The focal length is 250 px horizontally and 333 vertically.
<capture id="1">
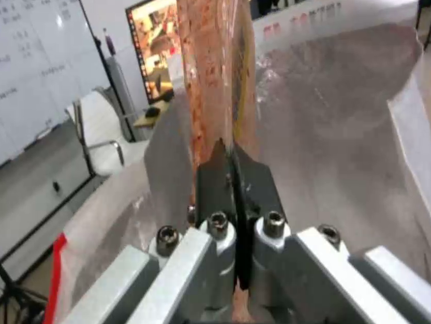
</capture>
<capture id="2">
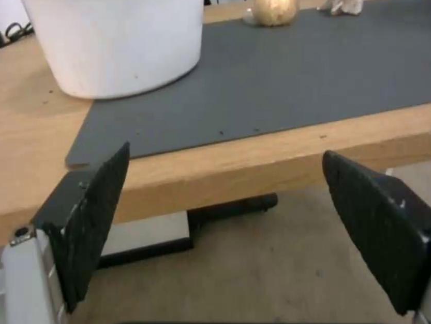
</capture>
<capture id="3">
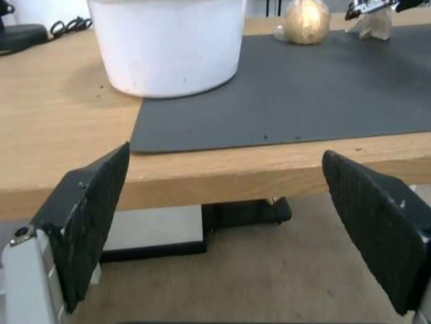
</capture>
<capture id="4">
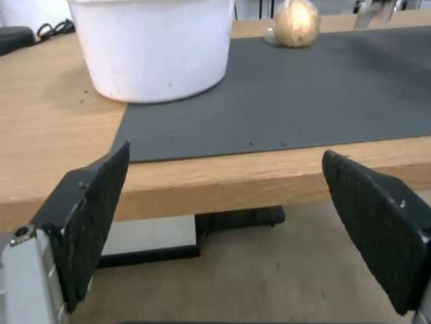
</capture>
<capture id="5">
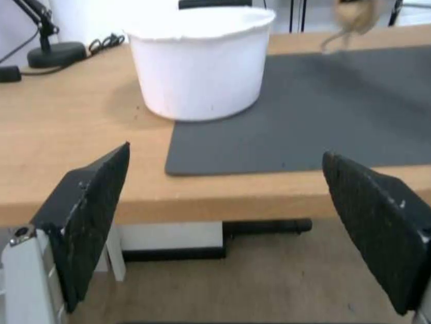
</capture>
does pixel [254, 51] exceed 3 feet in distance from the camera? No.
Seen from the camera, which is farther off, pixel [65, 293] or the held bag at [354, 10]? held bag at [354, 10]
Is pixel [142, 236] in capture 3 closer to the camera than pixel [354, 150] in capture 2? No.
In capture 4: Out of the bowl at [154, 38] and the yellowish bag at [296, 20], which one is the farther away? yellowish bag
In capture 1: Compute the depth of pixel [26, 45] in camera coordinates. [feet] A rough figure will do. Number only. 8
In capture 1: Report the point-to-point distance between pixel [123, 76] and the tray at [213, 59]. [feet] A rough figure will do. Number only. 11
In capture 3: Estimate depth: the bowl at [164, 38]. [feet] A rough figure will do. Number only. 1
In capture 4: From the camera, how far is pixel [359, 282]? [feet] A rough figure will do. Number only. 4
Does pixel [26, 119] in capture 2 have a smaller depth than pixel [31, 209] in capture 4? No.
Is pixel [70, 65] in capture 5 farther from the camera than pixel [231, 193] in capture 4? Yes.
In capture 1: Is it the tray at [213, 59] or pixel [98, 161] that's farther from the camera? pixel [98, 161]
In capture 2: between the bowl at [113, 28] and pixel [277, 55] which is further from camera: pixel [277, 55]
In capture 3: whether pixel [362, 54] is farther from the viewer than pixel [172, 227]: No.
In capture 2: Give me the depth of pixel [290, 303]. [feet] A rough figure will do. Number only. 3
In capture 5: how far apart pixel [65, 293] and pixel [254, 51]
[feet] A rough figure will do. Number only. 1
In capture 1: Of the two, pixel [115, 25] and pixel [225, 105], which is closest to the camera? pixel [225, 105]
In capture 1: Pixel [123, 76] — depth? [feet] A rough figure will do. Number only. 11
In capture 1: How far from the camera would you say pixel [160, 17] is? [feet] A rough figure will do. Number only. 4
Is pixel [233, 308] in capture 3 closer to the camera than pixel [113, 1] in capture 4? No.
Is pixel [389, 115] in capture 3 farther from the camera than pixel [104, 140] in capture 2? Yes.
